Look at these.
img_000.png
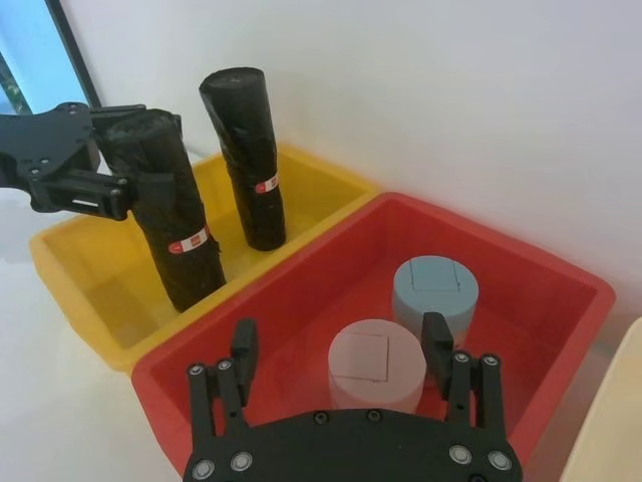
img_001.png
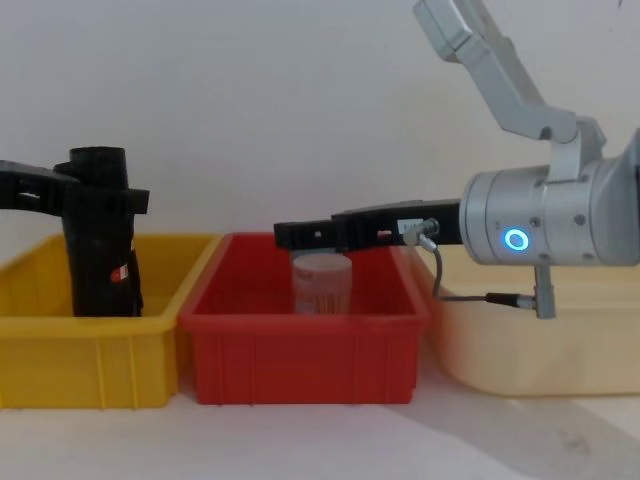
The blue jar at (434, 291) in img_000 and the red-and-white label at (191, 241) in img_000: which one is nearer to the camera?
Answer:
The blue jar
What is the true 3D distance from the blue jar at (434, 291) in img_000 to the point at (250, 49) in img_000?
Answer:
31.1cm
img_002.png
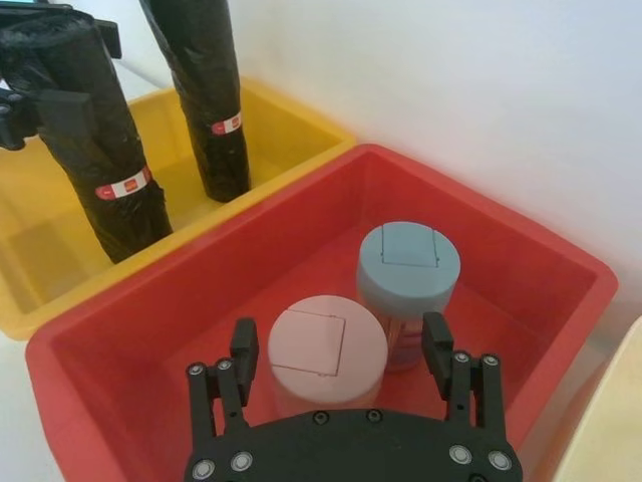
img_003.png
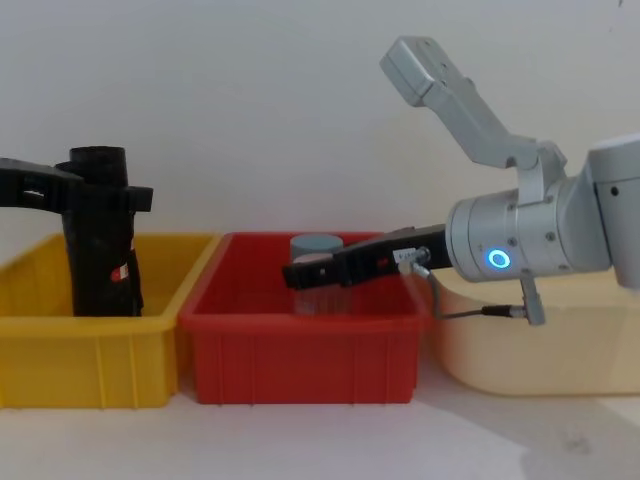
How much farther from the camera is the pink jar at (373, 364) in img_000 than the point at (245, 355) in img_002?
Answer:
4.8cm
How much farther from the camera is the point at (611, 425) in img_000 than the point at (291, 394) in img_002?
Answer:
9.3cm
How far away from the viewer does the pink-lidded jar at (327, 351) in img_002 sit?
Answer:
15.7cm
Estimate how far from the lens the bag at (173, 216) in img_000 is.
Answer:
26.4cm
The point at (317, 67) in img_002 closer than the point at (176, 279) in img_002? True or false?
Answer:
False
